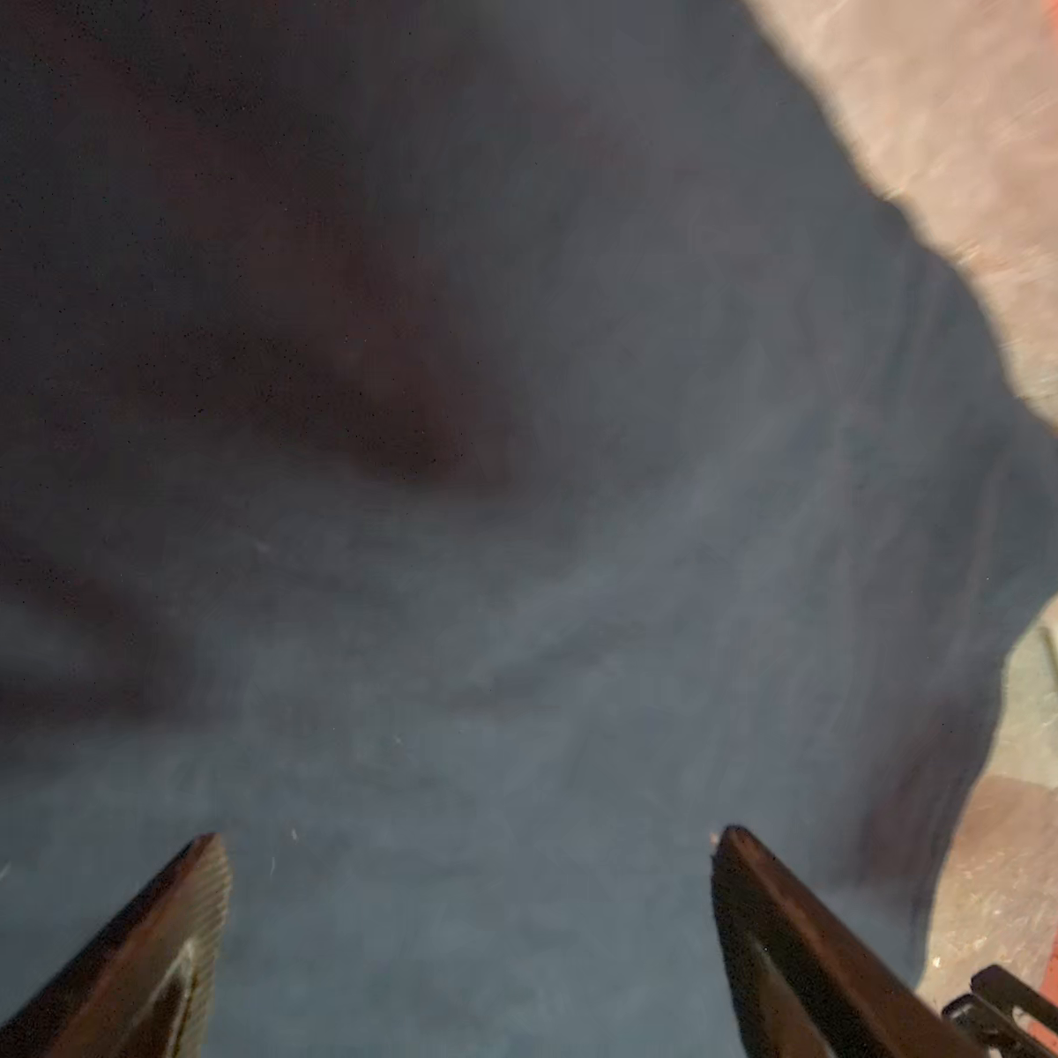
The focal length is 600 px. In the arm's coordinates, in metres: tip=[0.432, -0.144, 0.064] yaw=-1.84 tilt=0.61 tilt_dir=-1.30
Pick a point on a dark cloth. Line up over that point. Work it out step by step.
Dark cloth: pixel (344, 435)
Going straight down, the gripper lands at: (346, 721)
Error right in the image ~ 0.003 m
Error up in the image ~ 0.062 m
Image right, in the arm's axes = (cos(yaw), sin(yaw)) = (cos(-1.84), sin(-1.84)) = (-0.266, -0.964)
Image up, in the arm's axes = (-sin(yaw), cos(yaw)) = (0.964, -0.266)
Move = error right * image right + error up * image up = 0.003 * (-0.266, -0.964) + 0.062 * (0.964, -0.266) = (0.059, -0.019) m
Target = tip + move = (0.432, -0.144) + (0.059, -0.019) = (0.491, -0.163) m
Length of the move = sqrt(0.059**2 + (-0.019)**2) = 0.062 m
Lined up already (within 0.02 m)? 0.062 >= 0.02, so no
